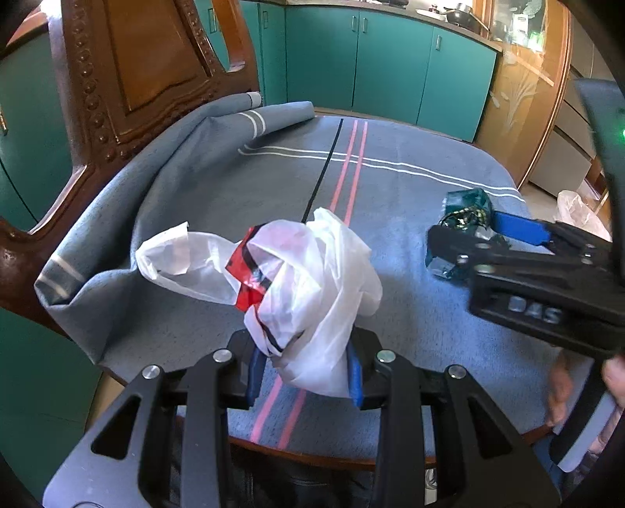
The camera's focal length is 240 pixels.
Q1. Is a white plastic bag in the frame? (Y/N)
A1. Y

